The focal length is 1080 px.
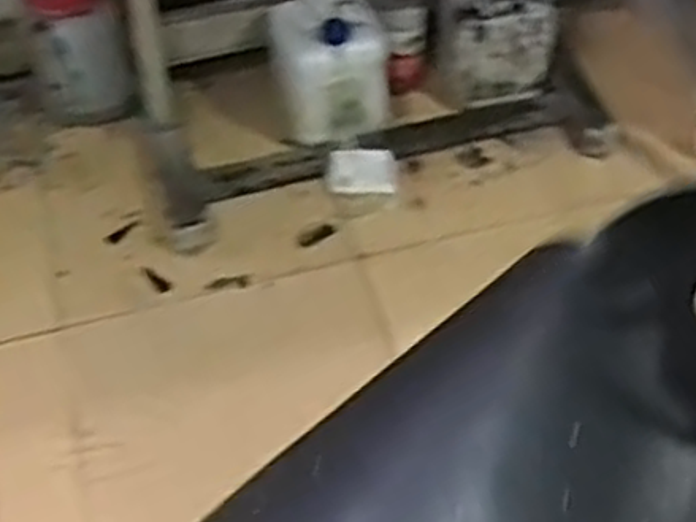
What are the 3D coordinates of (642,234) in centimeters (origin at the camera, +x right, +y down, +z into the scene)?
(8.9, -0.8, 32.4)

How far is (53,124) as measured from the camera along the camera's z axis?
2.004 metres

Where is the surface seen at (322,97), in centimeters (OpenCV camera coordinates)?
(-4.2, -27.3, 180.9)

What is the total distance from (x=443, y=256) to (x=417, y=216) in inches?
3.24

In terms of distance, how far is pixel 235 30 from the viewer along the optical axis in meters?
2.008

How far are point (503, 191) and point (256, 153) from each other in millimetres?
449

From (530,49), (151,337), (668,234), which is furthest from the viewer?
(530,49)

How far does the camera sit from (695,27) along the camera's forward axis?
204.1cm

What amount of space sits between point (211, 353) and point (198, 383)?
0.173 feet

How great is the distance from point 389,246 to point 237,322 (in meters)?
0.287

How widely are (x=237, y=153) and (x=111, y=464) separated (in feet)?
2.013

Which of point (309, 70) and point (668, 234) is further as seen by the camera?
point (309, 70)

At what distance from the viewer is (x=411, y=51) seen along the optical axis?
1863 millimetres

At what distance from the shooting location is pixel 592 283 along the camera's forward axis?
323mm

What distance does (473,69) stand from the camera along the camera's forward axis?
194.7cm

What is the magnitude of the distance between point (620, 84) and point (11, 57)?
116.5cm

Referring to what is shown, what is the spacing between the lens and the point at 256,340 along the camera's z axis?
175.7 centimetres

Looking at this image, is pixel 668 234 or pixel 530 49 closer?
pixel 668 234

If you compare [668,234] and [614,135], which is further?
[614,135]

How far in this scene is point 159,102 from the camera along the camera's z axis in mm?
1908

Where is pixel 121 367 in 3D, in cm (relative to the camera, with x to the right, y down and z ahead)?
(-35.1, 16.5, 168.9)

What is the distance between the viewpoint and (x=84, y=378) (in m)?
1.665

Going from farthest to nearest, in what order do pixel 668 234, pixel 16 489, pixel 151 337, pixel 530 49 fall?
1. pixel 530 49
2. pixel 151 337
3. pixel 16 489
4. pixel 668 234
